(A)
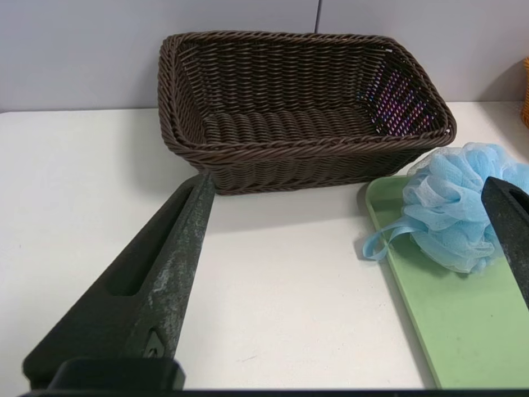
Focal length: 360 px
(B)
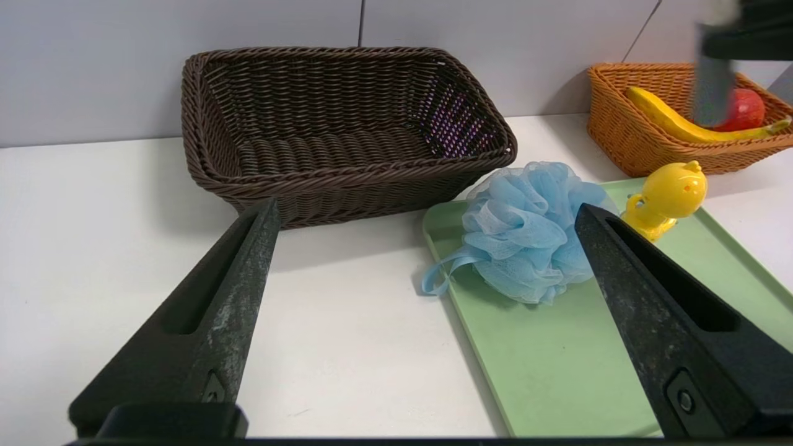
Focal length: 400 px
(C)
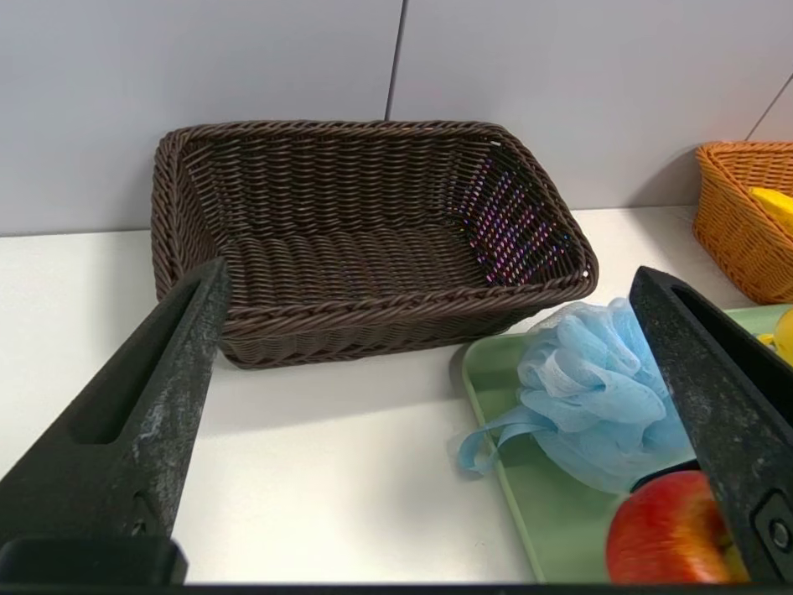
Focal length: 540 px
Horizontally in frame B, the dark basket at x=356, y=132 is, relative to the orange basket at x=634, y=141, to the left.
